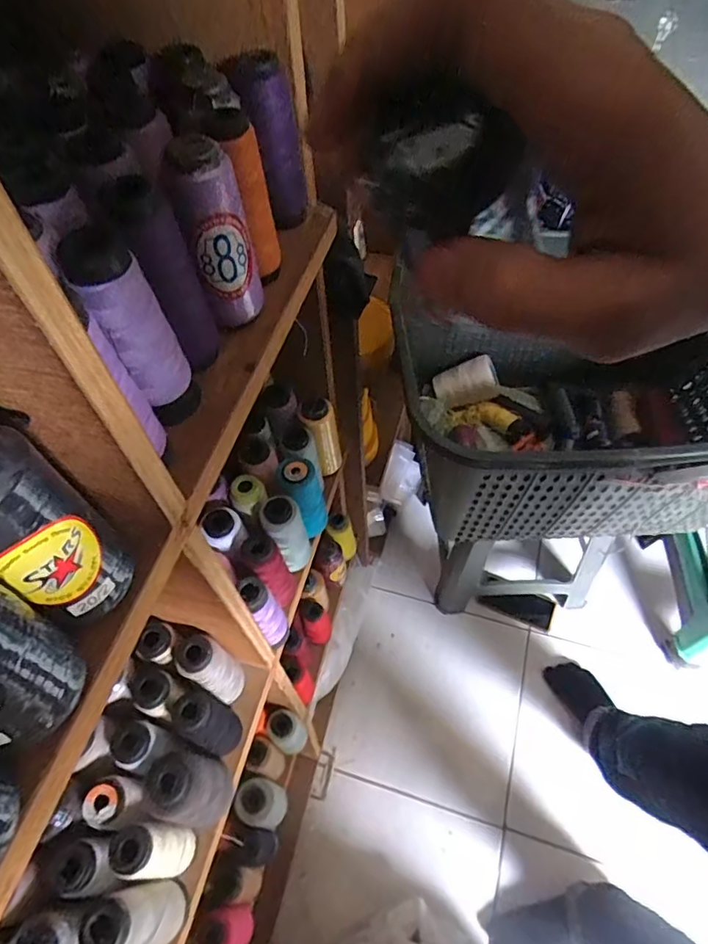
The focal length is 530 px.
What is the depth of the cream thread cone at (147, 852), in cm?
43.1
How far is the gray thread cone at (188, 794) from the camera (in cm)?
45.5
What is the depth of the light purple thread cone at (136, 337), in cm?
30.0
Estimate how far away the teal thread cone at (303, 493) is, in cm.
61.3
